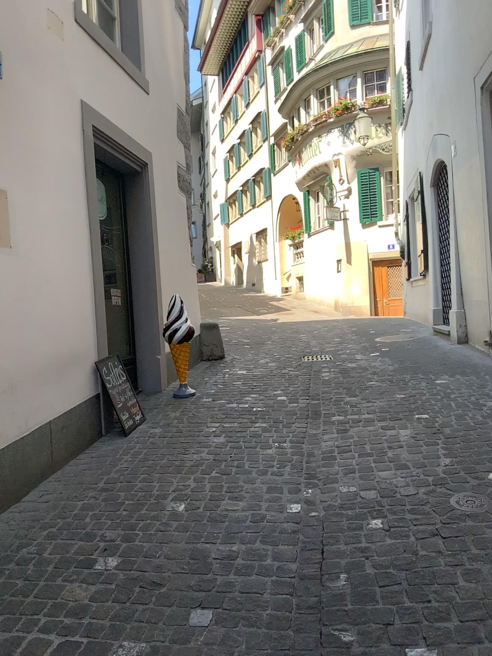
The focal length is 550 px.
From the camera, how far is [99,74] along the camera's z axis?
4.48 meters

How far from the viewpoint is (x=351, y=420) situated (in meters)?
4.04

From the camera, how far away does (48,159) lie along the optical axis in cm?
357

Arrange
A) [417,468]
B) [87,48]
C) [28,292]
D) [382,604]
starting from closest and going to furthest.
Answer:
[382,604], [417,468], [28,292], [87,48]

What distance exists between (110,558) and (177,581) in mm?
370

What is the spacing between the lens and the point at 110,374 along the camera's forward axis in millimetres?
4215

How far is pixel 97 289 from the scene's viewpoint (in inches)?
165

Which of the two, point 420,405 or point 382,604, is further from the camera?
point 420,405

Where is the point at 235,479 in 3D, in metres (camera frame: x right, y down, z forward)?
(-0.06, 0.88, 3.14)

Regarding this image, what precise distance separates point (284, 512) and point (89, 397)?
186 cm

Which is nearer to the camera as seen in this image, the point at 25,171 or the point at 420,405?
the point at 25,171

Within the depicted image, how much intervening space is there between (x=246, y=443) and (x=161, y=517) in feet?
3.54

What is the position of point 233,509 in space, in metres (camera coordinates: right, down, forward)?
(-0.07, 0.93, 2.78)

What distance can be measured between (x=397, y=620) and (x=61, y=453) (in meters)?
2.39

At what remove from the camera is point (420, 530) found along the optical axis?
7.97ft

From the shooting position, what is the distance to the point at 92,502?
297 cm

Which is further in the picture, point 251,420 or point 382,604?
point 251,420

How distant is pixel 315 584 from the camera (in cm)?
215

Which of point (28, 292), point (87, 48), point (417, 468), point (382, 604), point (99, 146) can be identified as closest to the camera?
point (382, 604)

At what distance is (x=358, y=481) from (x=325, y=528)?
52cm

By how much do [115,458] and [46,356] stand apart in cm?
80

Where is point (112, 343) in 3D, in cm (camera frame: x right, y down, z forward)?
(-111, 14, 454)

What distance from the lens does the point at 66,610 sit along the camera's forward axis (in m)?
2.10
